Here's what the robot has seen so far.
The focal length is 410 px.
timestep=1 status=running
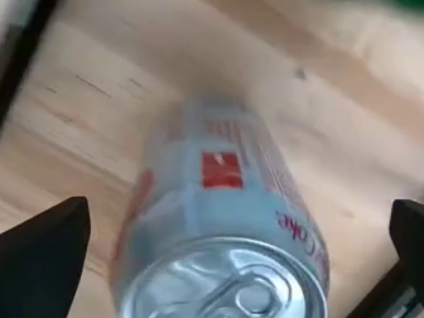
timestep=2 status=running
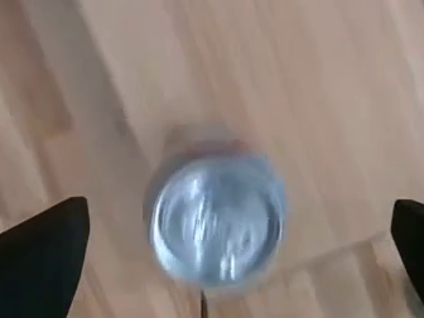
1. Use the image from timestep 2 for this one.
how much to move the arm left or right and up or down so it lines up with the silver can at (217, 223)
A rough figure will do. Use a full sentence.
The end effector points straight at the silver can at (217, 223) after shifting 1 cm to the left and 4 cm down.
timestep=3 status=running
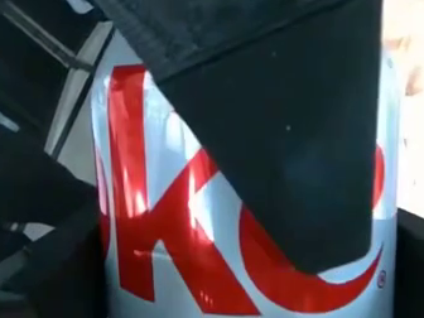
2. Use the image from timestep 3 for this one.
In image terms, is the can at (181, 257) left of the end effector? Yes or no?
yes
